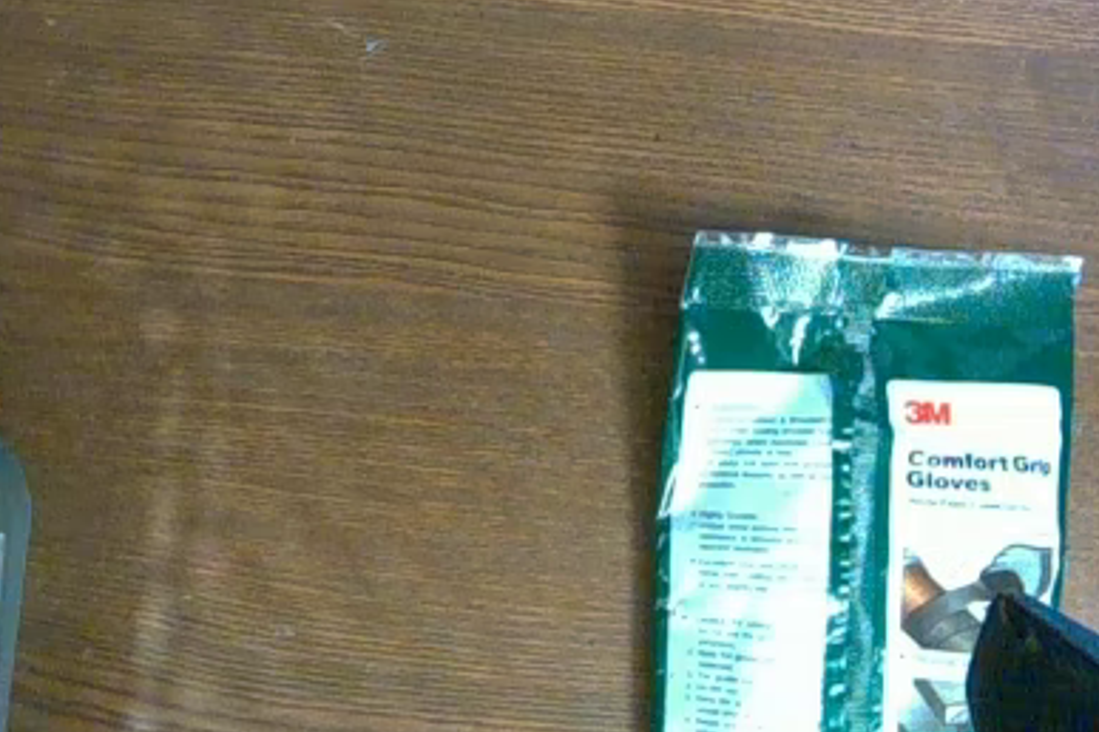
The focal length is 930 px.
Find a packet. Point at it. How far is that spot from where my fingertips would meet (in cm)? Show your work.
Where the fingertips would meet: at (449, 668), depth ≈ 9.5 cm
Packet: at (864, 478), depth ≈ 29.7 cm
Ahead = object depth - fingertip depth = 29.7 - 9.5 = 20.2 cm
Right of the fingertips ≈ 13.2 cm
Down from the fingertips ≈ 1.0 cm
Straight-line distance = sqrt(ahead^2 + right^2 + down^2) = sqrt(20.2^2 + 13.2^2 + 1.0^2) = 24.2 cm
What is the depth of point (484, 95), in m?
0.320
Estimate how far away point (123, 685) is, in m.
0.310
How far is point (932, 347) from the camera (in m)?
0.303
